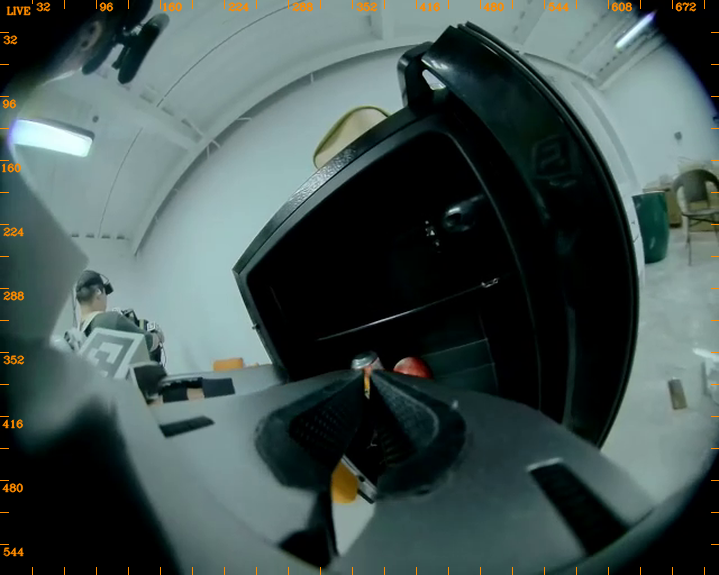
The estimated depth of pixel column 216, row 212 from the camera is forty inches.
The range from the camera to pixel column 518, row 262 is four inches.
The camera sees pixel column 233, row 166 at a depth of thirty-nine inches.
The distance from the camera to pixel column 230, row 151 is thirty-nine inches.
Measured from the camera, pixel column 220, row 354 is forty-four inches away.
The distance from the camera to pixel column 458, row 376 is fifteen inches.
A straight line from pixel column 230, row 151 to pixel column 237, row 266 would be sixty-five inches long.
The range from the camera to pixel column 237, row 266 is nine inches.
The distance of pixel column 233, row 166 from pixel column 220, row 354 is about sixty-one inches.
